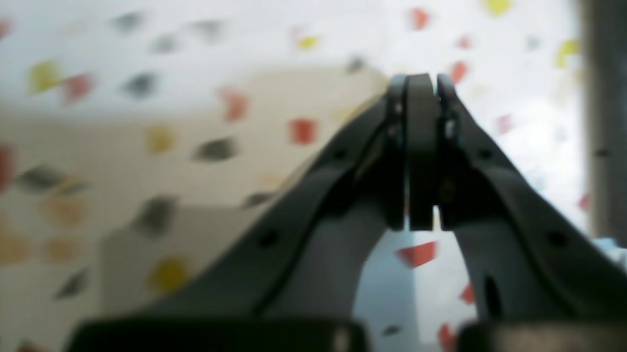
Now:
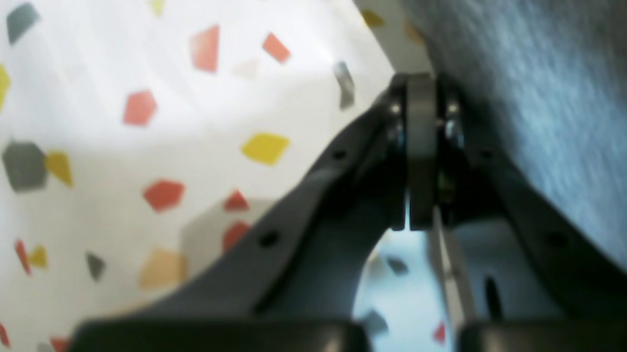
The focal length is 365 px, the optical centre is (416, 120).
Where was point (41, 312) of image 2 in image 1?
[309, 96]
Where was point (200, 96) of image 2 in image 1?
out of view
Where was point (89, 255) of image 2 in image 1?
[357, 59]
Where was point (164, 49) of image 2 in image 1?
out of view
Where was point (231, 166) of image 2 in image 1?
[474, 21]
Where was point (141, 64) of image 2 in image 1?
out of view
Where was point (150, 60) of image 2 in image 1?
out of view
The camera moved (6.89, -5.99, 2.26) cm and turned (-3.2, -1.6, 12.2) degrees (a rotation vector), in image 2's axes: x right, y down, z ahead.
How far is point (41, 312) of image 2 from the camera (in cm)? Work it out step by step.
Match in image 1: (309, 96)
Lens distortion: too large to triangulate
Depth by eye ≈ 9.7 cm
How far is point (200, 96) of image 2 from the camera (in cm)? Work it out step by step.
Match in image 1: out of view, so can't triangulate
Depth by eye ≈ 10.2 cm
